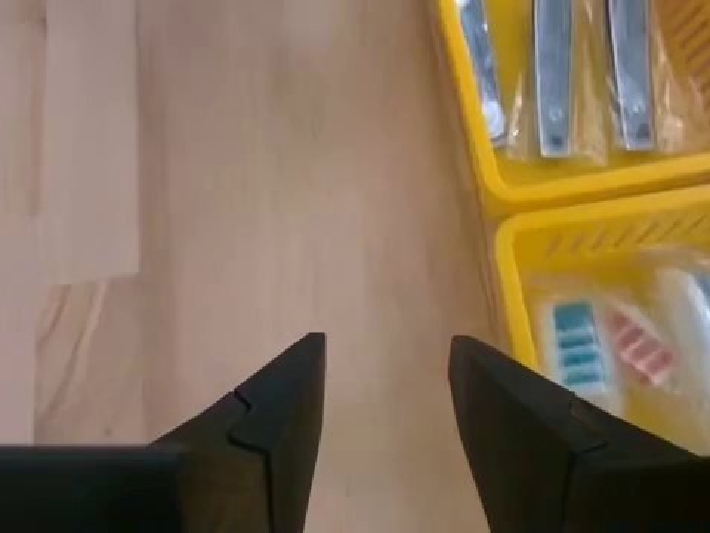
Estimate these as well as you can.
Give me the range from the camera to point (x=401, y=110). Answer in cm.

approximately 20.7 cm

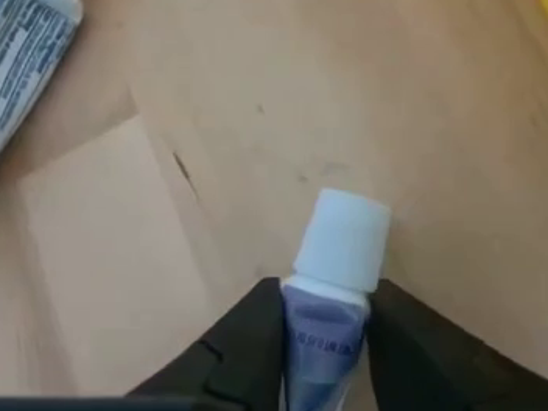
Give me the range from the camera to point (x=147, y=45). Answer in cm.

approximately 13.3 cm

